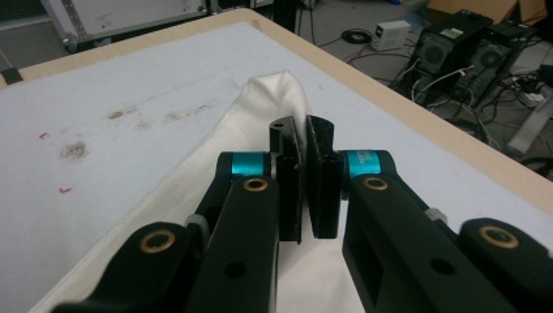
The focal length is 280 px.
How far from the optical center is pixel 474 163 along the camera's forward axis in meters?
0.325

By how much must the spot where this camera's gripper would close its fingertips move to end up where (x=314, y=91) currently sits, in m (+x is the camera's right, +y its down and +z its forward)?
(0.046, -0.097, 0.286)

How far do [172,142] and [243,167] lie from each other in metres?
0.258

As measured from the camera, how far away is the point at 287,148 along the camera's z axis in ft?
0.314

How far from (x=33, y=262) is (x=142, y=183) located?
0.103 meters

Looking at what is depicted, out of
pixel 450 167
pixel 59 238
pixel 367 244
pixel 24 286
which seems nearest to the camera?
pixel 367 244

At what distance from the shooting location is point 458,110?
1.411m

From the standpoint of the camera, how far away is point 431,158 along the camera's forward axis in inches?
12.56

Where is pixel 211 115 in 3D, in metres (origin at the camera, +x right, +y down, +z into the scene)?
(-0.081, -0.051, 0.358)

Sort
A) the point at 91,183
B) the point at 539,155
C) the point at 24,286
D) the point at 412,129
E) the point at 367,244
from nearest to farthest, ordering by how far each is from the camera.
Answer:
the point at 367,244, the point at 24,286, the point at 91,183, the point at 412,129, the point at 539,155

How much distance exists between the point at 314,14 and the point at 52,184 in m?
2.239

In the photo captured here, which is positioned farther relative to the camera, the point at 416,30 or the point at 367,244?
the point at 416,30

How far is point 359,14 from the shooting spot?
2.187 m

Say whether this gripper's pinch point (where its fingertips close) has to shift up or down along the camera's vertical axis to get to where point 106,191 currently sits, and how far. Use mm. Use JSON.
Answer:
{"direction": "down", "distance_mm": 28}

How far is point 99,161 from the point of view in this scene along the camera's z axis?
303 millimetres

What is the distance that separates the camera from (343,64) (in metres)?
0.461

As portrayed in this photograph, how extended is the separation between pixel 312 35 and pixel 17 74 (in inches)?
70.16

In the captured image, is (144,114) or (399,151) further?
(144,114)

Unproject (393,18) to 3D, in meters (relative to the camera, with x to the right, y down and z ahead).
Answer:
(0.893, -1.047, 2.150)

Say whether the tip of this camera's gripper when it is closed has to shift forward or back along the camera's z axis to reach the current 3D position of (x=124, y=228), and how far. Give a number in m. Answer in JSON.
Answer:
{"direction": "forward", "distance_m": 0.124}

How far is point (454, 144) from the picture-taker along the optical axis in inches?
13.75

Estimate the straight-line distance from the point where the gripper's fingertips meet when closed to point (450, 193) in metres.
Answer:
0.245

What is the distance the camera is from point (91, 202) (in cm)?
26.8

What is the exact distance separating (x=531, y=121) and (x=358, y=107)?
56.33 inches

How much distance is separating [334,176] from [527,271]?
0.156 feet

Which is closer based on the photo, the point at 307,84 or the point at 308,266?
the point at 308,266

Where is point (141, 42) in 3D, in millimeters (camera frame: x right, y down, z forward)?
(-235, -198, 491)
